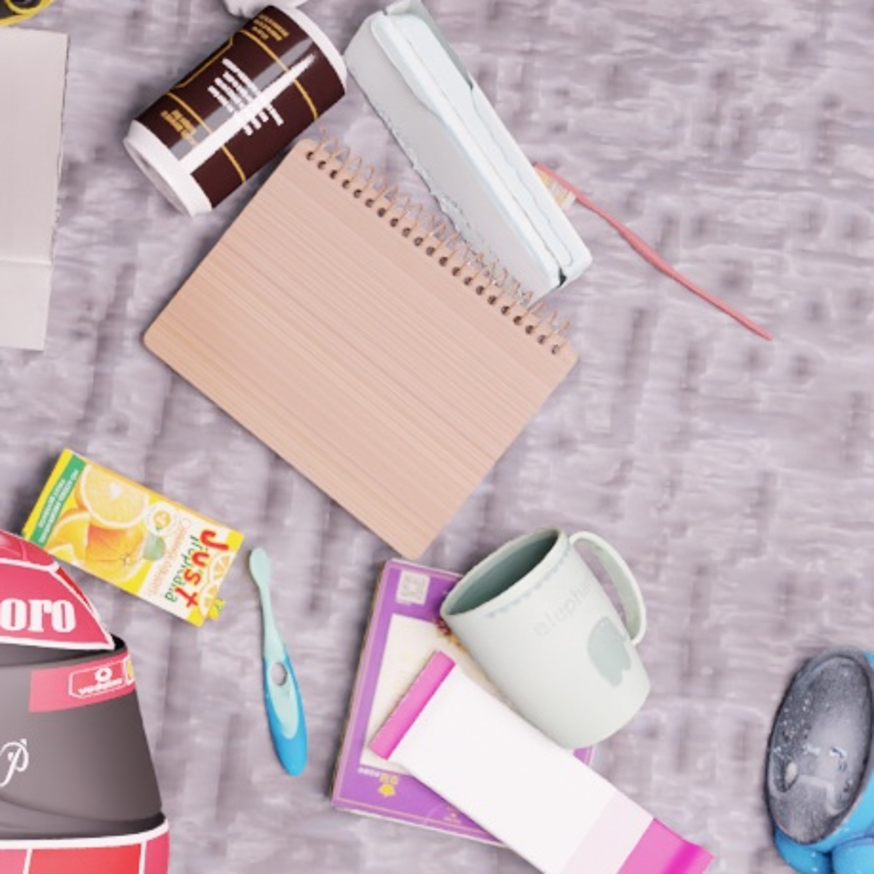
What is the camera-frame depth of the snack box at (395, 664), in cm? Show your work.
Opposite edges: (414, 563), (414, 826)
True size across the view ≈ 15.5 cm
Apparent size = 826 - 563 = 263 px
Focal length ≈ 1750 px
Depth = focal length × true size / apparent size = 1750 × 15.5 / 263 = 103.1 cm
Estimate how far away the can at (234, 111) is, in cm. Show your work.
Opposite edges: (151, 181), (325, 34)
True size across the view ≈ 13.7 cm
Apparent size = √((325 - 151)² + (181 - 34)²) = 228 px
Depth = focal length × true size / apparent size = 1750 × 13.7 / 228 = 105.2 cm
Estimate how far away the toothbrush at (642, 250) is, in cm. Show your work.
Opposite edges: (534, 164), (766, 339)
True size across the view ≈ 18.0 cm
Apparent size = √((766 - 534)² + (339 - 164)²) = 291 px
Depth = focal length × true size / apparent size = 1750 × 18.0 / 291 = 108.2 cm
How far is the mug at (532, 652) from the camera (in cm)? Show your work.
Opposite edges: (496, 549), (631, 720)
True size across the view ≈ 12.2 cm
Apparent size = √((631 - 496)² + (720 - 549)²) = 218 px
Depth = focal length × true size / apparent size = 1750 × 12.2 / 218 = 97.9 cm
